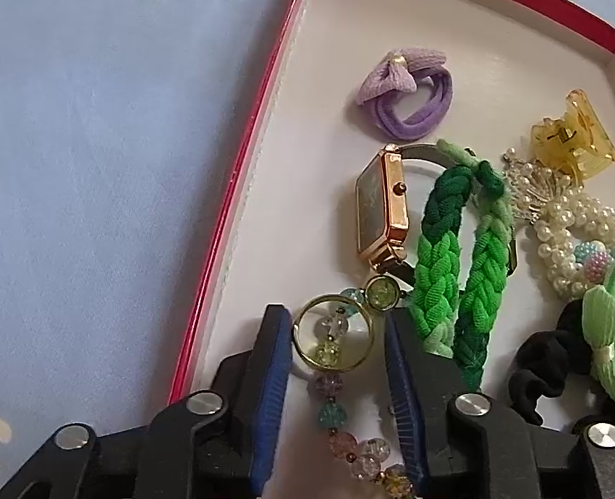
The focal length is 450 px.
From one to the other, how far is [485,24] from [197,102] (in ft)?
0.55

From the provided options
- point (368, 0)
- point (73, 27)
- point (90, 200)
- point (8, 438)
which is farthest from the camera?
point (368, 0)

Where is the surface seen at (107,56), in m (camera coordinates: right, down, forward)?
(-0.081, -0.075, 0.154)

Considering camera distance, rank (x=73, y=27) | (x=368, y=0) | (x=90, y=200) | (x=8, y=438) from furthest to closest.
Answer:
(x=368, y=0), (x=73, y=27), (x=90, y=200), (x=8, y=438)

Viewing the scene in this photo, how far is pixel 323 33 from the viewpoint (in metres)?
0.18

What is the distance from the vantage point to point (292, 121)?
0.16 m

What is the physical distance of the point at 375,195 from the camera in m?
0.14

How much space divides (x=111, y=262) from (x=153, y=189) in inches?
1.10

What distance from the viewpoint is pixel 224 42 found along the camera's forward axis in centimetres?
16.8

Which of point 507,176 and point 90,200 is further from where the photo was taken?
point 507,176

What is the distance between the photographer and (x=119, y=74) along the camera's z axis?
0.500 ft

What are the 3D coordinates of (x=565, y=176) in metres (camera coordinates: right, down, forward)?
(0.115, -0.031, 0.174)

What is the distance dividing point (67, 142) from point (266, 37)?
92 mm

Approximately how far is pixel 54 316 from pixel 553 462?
13.1cm

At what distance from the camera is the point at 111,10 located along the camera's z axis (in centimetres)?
16.2

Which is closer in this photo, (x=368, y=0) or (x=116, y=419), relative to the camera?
(x=116, y=419)

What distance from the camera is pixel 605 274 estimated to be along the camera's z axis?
0.15m

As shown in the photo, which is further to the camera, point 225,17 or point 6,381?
point 225,17

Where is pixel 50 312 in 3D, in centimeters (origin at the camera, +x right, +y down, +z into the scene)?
(-7.7, 2.0, 11.8)

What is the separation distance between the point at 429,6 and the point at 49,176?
200mm

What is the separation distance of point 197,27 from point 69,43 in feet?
0.18

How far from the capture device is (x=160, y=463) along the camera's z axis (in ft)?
0.22

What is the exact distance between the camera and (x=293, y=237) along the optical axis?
0.475ft
